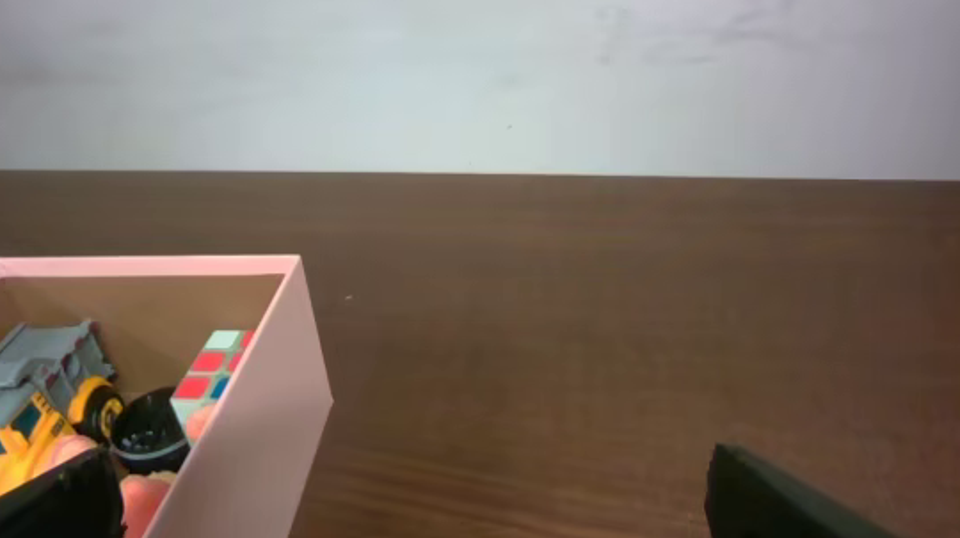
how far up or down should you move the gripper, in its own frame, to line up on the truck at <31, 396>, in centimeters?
The TCP, moving up or down in the end effector's frame to center on the truck at <31, 396>, needs to go 10.3cm down.
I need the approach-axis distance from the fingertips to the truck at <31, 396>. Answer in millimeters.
The approach-axis offset between the TCP and the truck at <31, 396> is 157mm.
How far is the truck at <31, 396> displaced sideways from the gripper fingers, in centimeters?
Laterally, the truck at <31, 396> lies away from the gripper tips by 18.2cm left.
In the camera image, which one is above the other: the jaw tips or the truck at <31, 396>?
In the camera image, the truck at <31, 396> is above the jaw tips.
